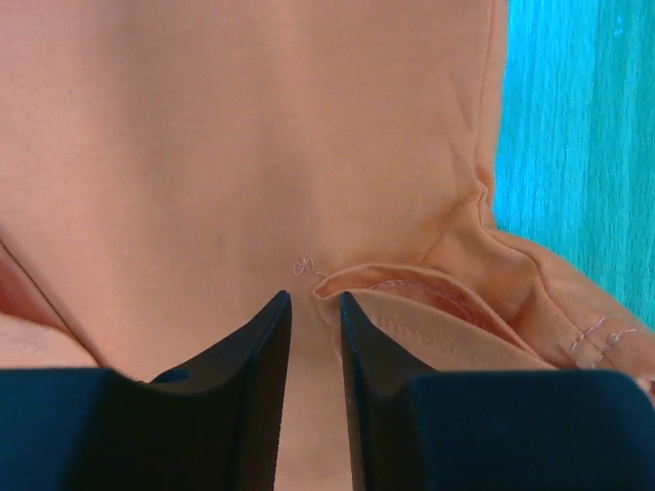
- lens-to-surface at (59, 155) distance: 5.8 inches.
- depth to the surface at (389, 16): 5.2 inches.
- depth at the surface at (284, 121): 5.6 inches.
